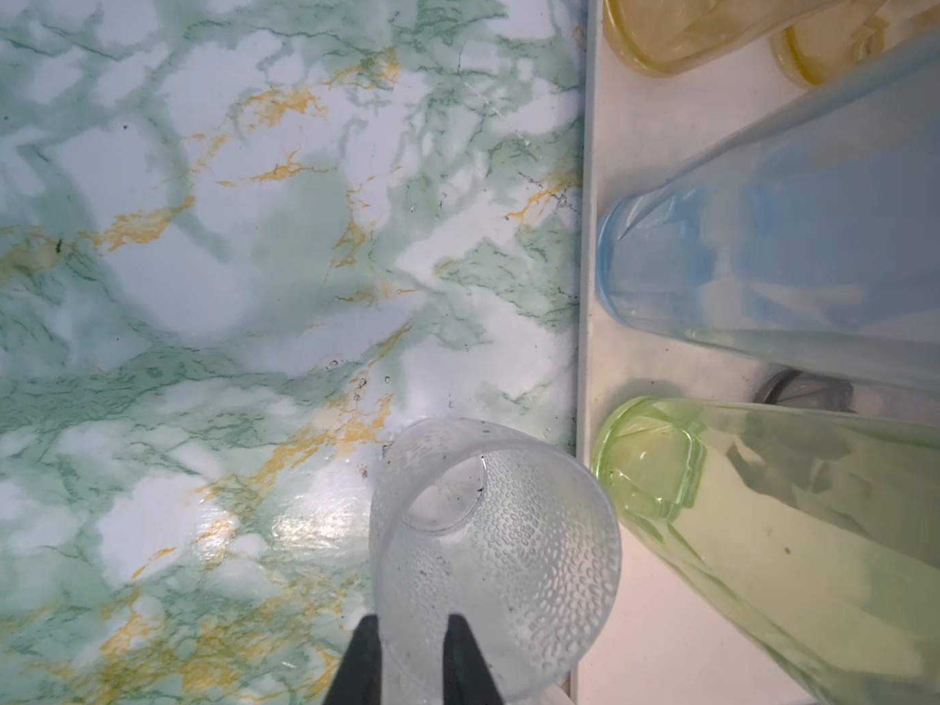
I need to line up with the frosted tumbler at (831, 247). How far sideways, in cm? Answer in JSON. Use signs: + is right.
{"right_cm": 9.4}
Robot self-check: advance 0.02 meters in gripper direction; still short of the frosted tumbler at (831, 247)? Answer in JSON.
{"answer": true}
